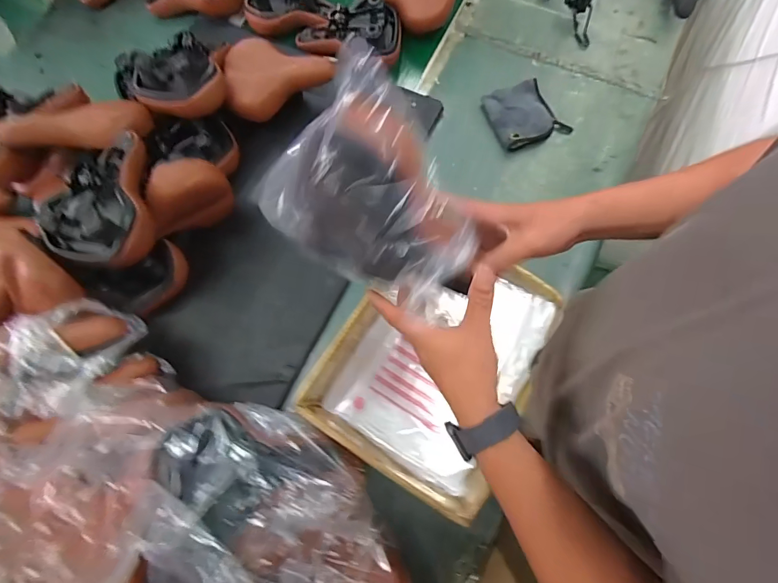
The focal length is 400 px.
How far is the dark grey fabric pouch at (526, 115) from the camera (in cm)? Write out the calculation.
Endpoints: (481, 99), (572, 131)
Physical size ≈ 22.2 cm
Size in the image = √((572 − 481)² + (131 − 99)²) = 96 px
Distance = focal length × physical size ÷ size in the image = 400 × 22.2 ÷ 96 = 92.5 cm
